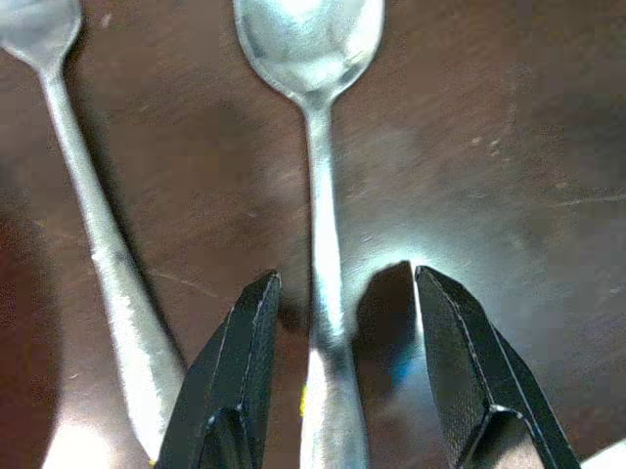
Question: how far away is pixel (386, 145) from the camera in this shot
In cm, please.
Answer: about 11.6 centimeters

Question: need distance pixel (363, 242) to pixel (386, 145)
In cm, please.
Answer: about 3.0 centimeters

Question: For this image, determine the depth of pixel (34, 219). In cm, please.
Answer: about 11.0 centimeters

